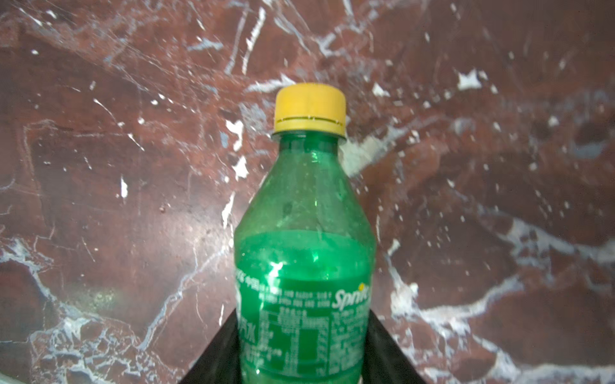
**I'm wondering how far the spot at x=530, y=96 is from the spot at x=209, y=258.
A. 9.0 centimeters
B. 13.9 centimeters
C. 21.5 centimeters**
C

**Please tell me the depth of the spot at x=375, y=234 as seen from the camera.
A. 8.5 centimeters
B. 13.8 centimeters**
B

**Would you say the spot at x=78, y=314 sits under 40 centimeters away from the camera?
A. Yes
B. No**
A

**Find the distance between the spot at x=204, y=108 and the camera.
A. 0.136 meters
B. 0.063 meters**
A

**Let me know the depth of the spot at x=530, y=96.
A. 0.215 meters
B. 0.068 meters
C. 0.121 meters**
C

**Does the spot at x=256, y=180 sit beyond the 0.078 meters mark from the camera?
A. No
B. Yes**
B

